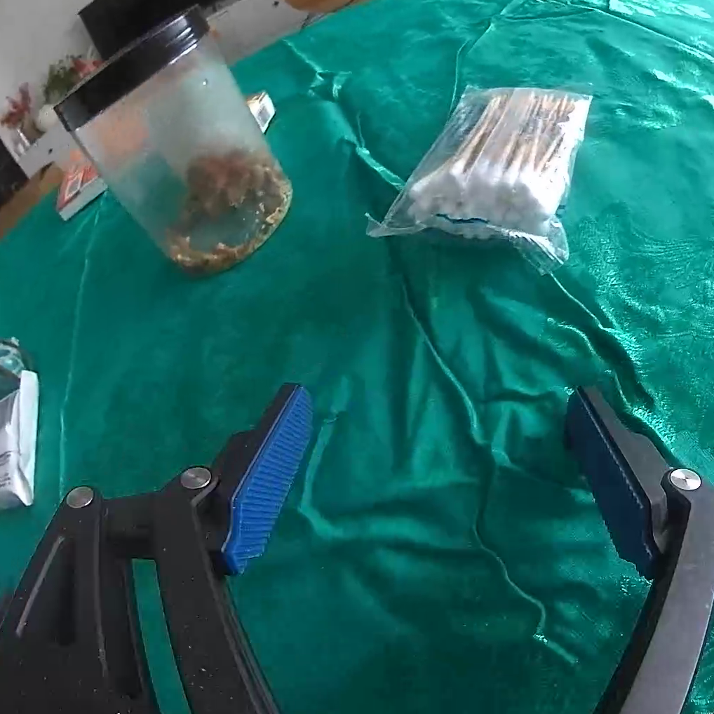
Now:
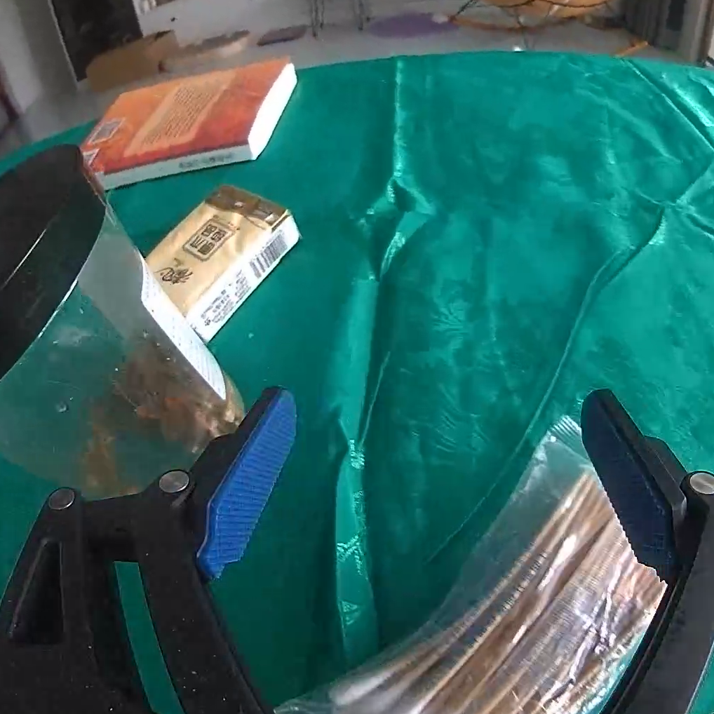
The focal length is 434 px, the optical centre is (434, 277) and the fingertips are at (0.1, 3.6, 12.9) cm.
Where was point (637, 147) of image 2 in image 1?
[463, 8]
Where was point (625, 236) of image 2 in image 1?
[468, 36]
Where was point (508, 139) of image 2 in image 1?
[378, 35]
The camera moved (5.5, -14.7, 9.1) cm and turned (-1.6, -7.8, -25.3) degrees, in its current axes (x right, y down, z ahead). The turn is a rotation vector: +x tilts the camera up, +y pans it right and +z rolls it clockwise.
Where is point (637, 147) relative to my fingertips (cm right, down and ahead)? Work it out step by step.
Match in image 1: (463, 8)
Lens distortion: too large to triangulate
Depth ≈ 27.1 cm
Right of the camera ≈ 14.2 cm
Down from the camera ≈ -9.1 cm
Offset = (right, down, depth) - fingertips = (14.2, -9.1, 27.1) - (0.1, 3.6, 12.9) = (14.1, -12.7, 14.2) cm
Between the fingers? no
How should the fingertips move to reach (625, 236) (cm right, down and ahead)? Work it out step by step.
Match in image 1: (468, 36)
Lens distortion: too large to triangulate
Depth ≈ 21.3 cm
Right of the camera ≈ 10.1 cm
Down from the camera ≈ -2.2 cm
Offset = (right, down, depth) - fingertips = (10.1, -2.2, 21.3) - (0.1, 3.6, 12.9) = (10.0, -5.8, 8.4) cm
Between the fingers? no
